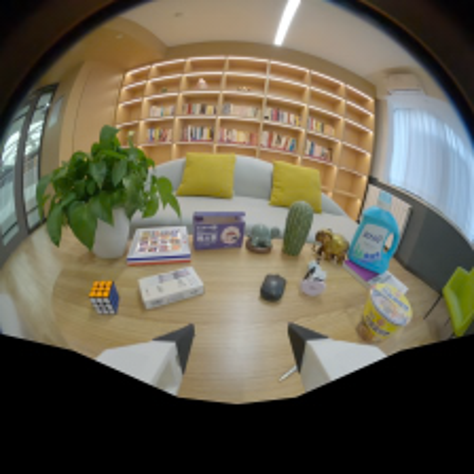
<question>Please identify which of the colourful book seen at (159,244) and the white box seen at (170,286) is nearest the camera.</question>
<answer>The white box.</answer>
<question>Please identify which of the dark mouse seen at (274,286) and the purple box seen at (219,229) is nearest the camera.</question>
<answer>The dark mouse.</answer>
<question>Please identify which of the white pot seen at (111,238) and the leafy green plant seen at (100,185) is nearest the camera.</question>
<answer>The leafy green plant.</answer>
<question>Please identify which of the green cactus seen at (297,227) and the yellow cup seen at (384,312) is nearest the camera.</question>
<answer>The yellow cup.</answer>
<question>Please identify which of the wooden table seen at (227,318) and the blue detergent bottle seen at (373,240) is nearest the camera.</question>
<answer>The wooden table.</answer>
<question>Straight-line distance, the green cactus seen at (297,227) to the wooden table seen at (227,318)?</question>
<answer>35 cm.</answer>
